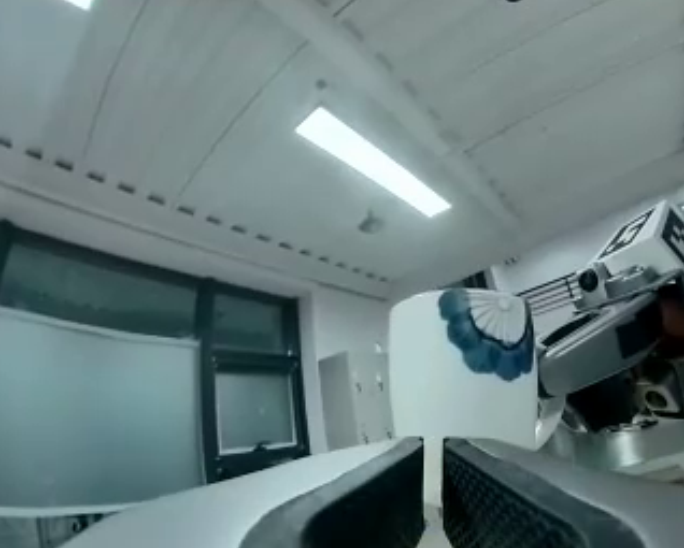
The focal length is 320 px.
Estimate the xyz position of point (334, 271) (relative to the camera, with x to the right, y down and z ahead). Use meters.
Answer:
(-0.083, -0.023, 3.600)

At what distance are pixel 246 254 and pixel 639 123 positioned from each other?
337.7cm

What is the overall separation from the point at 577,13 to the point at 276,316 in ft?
11.126

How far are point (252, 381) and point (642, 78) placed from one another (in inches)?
150.10

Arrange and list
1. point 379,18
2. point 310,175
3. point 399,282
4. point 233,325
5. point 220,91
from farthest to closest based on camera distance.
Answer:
point 399,282
point 233,325
point 310,175
point 220,91
point 379,18

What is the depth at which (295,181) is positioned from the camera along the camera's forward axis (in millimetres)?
2429

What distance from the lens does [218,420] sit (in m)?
2.591

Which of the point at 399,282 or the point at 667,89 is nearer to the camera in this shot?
the point at 667,89

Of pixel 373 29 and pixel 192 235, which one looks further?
pixel 192 235

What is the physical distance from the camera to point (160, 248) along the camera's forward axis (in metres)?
2.562

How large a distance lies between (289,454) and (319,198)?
2206mm

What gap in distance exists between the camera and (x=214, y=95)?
1.751 metres

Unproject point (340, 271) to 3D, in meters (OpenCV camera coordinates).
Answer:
(-0.015, -0.023, 3.665)

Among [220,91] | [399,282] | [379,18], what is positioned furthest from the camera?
[399,282]

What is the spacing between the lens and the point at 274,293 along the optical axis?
342.2 centimetres

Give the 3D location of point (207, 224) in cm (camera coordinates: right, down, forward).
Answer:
(-111.0, -40.2, 276.0)

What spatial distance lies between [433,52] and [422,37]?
10.6cm

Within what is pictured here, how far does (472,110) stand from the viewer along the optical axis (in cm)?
180.2

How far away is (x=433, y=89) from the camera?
1.688 metres

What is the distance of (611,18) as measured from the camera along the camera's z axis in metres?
1.089

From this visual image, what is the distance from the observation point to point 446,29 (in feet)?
4.440

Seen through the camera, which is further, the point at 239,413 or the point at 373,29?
the point at 239,413

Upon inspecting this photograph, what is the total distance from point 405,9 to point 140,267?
8.754 feet
